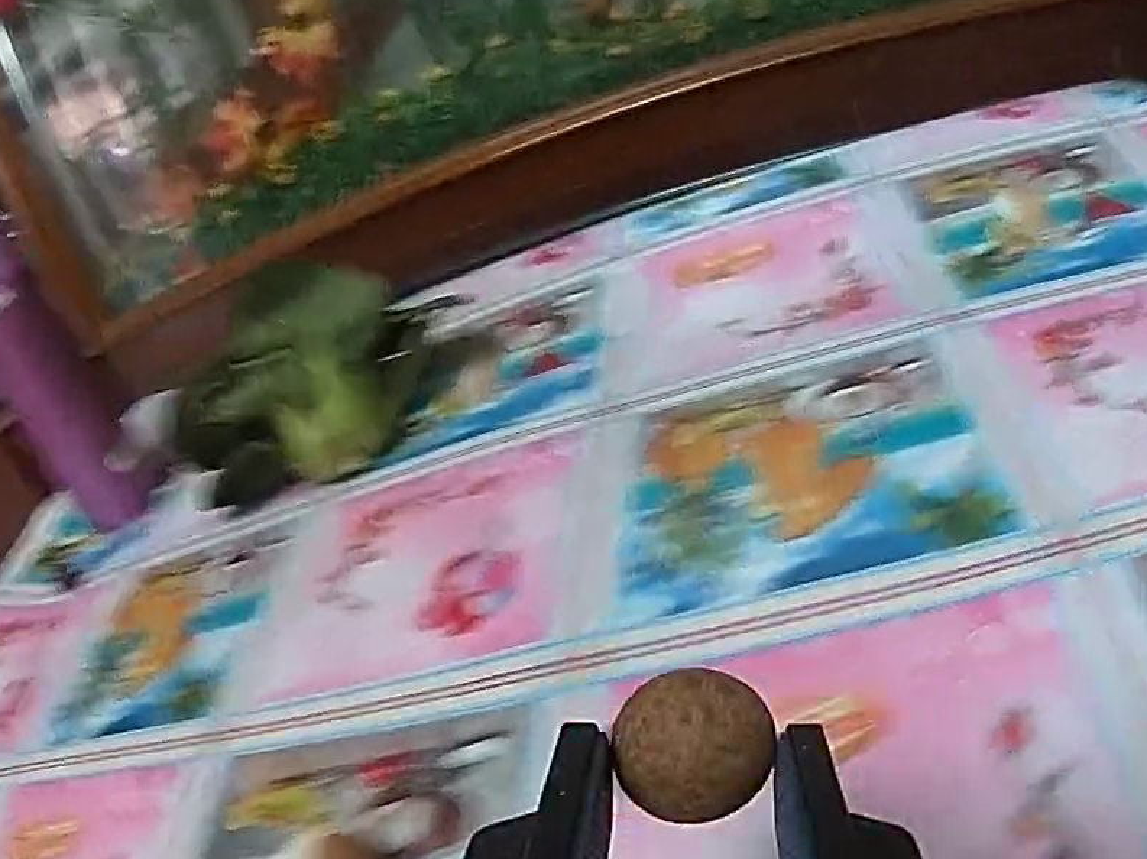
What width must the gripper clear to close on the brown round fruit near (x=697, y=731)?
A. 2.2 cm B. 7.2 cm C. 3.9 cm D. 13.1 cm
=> A. 2.2 cm
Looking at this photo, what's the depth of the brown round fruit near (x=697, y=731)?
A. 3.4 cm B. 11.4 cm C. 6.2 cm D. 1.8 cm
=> B. 11.4 cm
